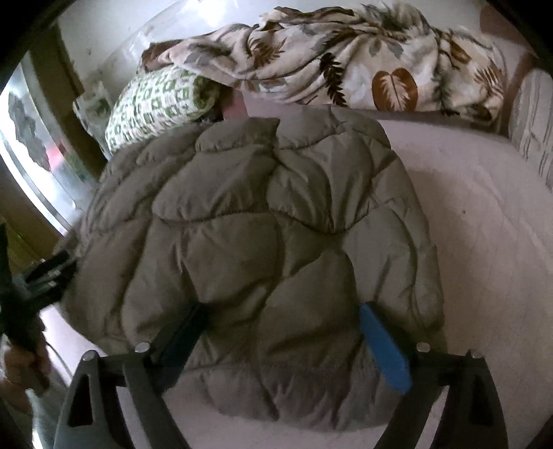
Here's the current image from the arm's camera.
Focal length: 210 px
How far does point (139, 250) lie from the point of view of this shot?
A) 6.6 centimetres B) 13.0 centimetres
B

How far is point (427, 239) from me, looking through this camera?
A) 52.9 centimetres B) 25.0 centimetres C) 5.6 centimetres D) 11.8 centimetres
D

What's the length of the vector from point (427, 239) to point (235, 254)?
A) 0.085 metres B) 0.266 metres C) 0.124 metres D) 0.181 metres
C

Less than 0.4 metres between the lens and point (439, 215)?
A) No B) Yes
B

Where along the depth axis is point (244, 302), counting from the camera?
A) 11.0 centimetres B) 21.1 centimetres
A

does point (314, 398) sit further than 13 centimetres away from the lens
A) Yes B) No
B

